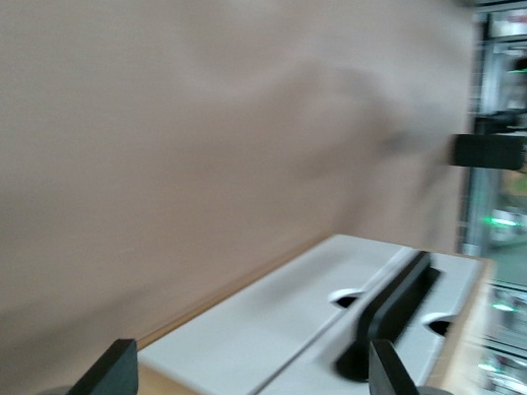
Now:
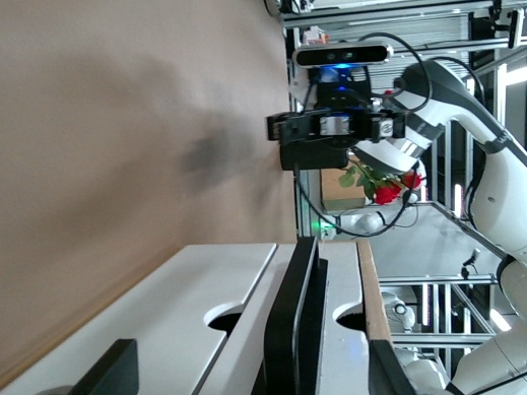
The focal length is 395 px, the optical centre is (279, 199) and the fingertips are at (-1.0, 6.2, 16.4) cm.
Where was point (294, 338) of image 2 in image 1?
[373, 324]
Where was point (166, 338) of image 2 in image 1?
[300, 303]
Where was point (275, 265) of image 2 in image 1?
[396, 266]
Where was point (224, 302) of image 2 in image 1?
[347, 287]
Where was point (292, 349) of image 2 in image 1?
[371, 331]
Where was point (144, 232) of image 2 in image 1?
[304, 218]
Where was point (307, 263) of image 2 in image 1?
[408, 272]
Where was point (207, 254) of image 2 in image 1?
[347, 245]
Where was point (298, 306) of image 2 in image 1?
[384, 303]
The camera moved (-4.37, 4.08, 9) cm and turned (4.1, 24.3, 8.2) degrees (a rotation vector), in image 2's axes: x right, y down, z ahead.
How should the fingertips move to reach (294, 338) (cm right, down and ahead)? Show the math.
In image 1: (373, 324)
Lens distortion: small
With the camera's turn undone = (373, 324) rotated by (-4.1, -24.3, -8.2) degrees = (223, 351)
Shift in x = 223 - 294 = -71 px
Pixels from centre = 223 - 279 = -56 px
Depth = (focal length * move right - pixels from centre * move ahead) / shift = (395 * (-4.37) - (-56) * 9) / (-71) = (-1726.15 - (-504)) / (-71) = -1222.15 / (-71) = 17.2 cm
Right of the camera = (x - centre x) * depth / focal length = (294 - 279) * 17.2 / 395 = 0.7 cm
Down from the camera = (y - centre y) * depth / focal length = (338 - 199) * 17.2 / 395 = 6.1 cm
Offset = (right, down, depth) - fingertips = (0.7, 6.1, 17.2) - (-1.0, 6.2, 16.4) = (1.7, -0.1, 0.8) cm
Between the fingers? maybe
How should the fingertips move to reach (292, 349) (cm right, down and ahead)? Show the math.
In image 1: (371, 331)
Lens distortion: small
With the camera's turn undone = (371, 331) rotated by (-4.1, -24.3, -8.2) degrees = (222, 358)
Shift in x = 222 - 292 = -70 px
Pixels from centre = 222 - 279 = -57 px
Depth = (focal length * move right - pixels from centre * move ahead) / shift = (395 * (-4.37) - (-57) * 9) / (-70) = (-1726.15 - (-513)) / (-70) = -1213.15 / (-70) = 17.3 cm
Right of the camera = (x - centre x) * depth / focal length = (292 - 279) * 17.3 / 395 = 0.6 cm
Down from the camera = (y - centre y) * depth / focal length = (349 - 199) * 17.3 / 395 = 6.6 cm
Offset = (right, down, depth) - fingertips = (0.6, 6.6, 17.3) - (-1.0, 6.2, 16.4) = (1.6, 0.4, 0.9) cm
Between the fingers? maybe
